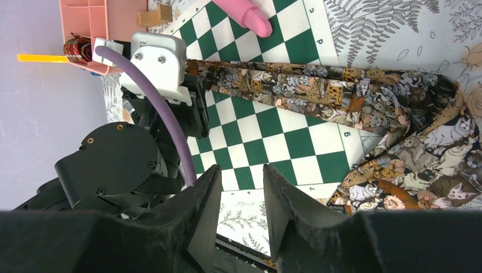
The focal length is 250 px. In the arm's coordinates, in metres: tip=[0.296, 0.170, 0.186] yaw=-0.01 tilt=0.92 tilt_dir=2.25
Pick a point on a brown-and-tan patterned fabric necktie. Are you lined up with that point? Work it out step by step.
Brown-and-tan patterned fabric necktie: at (419, 173)
Going straight down, the gripper lands at: (342, 129)
Error right in the picture ≈ 0.079 m
Error up in the picture ≈ -0.028 m
Picture right, in the arm's axes = (cos(yaw), sin(yaw)) = (cos(-0.01), sin(-0.01)) = (1.000, -0.010)
Picture up, in the arm's axes = (-sin(yaw), cos(yaw)) = (0.010, 1.000)
Move = error right · picture right + error up · picture up = 0.079 · (1.000, -0.010) + (-0.028) · (0.010, 1.000) = (0.079, -0.029) m
Target = tip + move = (0.296, 0.170) + (0.079, -0.029) = (0.375, 0.141) m
Length of the move = √(0.079² + (-0.029)²) = 0.084 m
Lined up (within 0.02 m)? 0.084 ≥ 0.02, so no
